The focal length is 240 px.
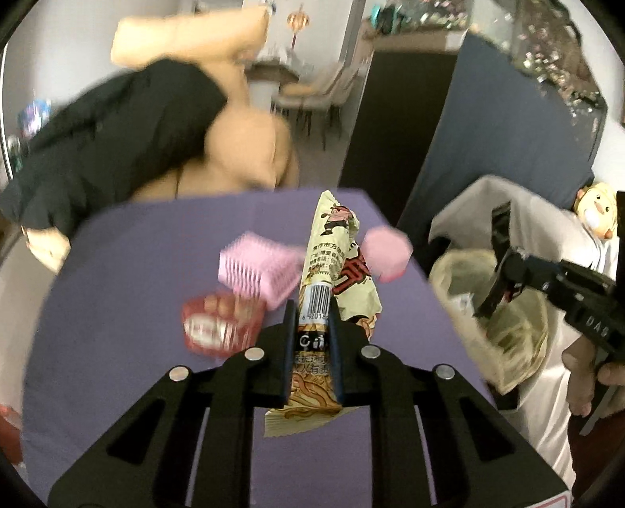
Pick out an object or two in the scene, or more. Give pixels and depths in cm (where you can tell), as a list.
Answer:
- cream snack bag (331, 265): 11.9 cm
- pink basket (259, 273): 23.2 cm
- trash bag (521, 325)
- red snack packet (216, 325): 19.9 cm
- purple desk (133, 273): 24.1 cm

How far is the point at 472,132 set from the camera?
362 mm

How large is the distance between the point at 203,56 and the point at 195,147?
0.48m

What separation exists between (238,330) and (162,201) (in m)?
0.29

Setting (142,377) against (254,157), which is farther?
(254,157)

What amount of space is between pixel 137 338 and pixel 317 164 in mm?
1955

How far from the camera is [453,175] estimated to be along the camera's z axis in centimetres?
43.1

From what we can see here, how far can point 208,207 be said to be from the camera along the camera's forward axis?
0.36 m

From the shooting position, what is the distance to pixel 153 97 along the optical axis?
402 mm

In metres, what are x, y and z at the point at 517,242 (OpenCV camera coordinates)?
(0.384, -0.020, 0.335)

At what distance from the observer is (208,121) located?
0.50 meters

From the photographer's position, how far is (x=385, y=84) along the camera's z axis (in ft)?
1.76

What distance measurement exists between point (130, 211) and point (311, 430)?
1.330 feet

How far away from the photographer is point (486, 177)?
412 mm

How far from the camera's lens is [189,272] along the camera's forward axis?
0.26m

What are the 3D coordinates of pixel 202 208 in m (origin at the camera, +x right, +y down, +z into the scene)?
(-0.172, -0.070, 0.350)

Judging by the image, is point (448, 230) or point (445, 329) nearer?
point (445, 329)

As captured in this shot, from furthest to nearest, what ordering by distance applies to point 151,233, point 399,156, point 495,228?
1. point 399,156
2. point 151,233
3. point 495,228
